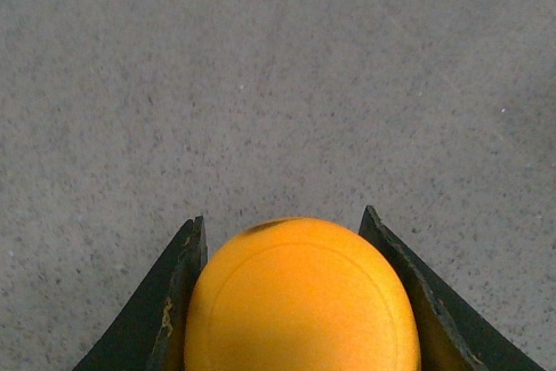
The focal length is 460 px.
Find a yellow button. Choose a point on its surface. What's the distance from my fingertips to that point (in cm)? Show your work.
Where the fingertips would meet: at (273, 228), depth ≈ 10.2 cm
Yellow button: at (300, 314), depth ≈ 7.3 cm
Forward = object depth - fingertip depth = 7.3 - 10.2 = -2.9 cm
Right of the fingertips ≈ 0.2 cm
Down from the fingertips ≈ 0.8 cm
Straight-line distance = √(forward² + right² + down²) = √((-2.9)² + 0.2² + 0.8²) = 3.0 cm
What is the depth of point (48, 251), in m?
0.24
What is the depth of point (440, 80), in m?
0.36
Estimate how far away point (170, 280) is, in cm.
7.5
